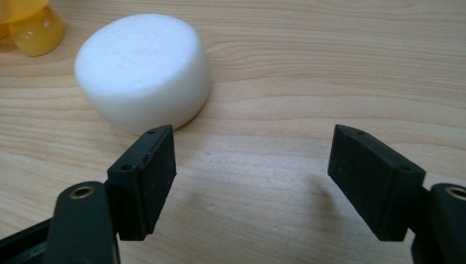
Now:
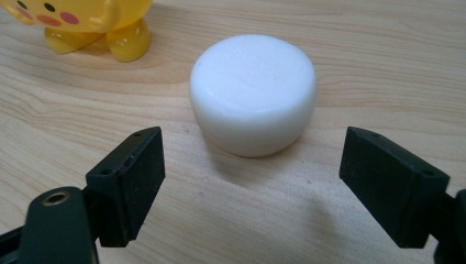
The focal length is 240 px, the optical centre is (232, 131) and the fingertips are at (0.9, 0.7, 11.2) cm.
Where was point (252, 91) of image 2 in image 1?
[132, 67]
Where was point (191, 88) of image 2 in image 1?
[76, 71]
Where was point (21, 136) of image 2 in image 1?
out of view
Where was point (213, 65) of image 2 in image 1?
[99, 46]
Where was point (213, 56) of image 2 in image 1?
[100, 38]
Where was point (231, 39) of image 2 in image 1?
[121, 20]
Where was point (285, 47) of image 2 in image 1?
[171, 23]
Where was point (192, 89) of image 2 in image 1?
[77, 72]
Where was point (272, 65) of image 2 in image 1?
[155, 40]
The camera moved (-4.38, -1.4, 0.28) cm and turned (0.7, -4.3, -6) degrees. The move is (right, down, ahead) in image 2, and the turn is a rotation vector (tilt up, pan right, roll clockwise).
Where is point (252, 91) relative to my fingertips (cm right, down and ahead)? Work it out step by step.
Same point in image 1: (132, 67)
Lens distortion: small
Corrected for the turn = (132, 67) rotated by (-0.7, 4.3, 6) degrees = (160, 63)
Shift in x = 160 - 252 = -92 px
Pixels from centre = 160 - 232 = -72 px
Depth = (focal length * move right - pixels from centre * move ahead) / shift = (240 * (-4.38) - (-72) * 0.28) / (-92) = (-1051.2 - (-20.16)) / (-92) = -1031.04 / (-92) = 11.2 cm
Right of the camera = (x - centre x) * depth / focal length = (252 - 232) * 11.2 / 240 = 0.9 cm
Down from the camera = (y - centre y) * depth / focal length = (91 - 131) * 11.2 / 240 = -1.9 cm
Offset = (right, down, depth) - fingertips = (0.9, -1.9, 11.2) - (0.9, 0.7, 11.2) = (0.0, -2.6, 0.0) cm
Would the fingertips close on that exact spot? no
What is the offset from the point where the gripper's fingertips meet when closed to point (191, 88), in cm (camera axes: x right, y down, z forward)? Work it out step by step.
Same point in image 1: (76, 71)
Lens distortion: small
Corrected for the turn = (76, 71) rotated by (-0.7, 4.3, 6) degrees = (107, 62)
Shift in x = 107 - 191 = -84 px
Pixels from centre = 107 - 232 = -125 px
Depth = (focal length * move right - pixels from centre * move ahead) / shift = (240 * (-4.38) - (-125) * 0.28) / (-84) = (-1051.2 - (-35)) / (-84) = -1016.2 / (-84) = 12.1 cm
Right of the camera = (x - centre x) * depth / focal length = (191 - 232) * 12.1 / 240 = -2.1 cm
Down from the camera = (y - centre y) * depth / focal length = (88 - 131) * 12.1 / 240 = -2.2 cm
Offset = (right, down, depth) - fingertips = (-2.1, -2.2, 12.1) - (0.9, 0.7, 11.2) = (-3.0, -2.9, 0.9) cm
Would the fingertips close on that exact spot? no
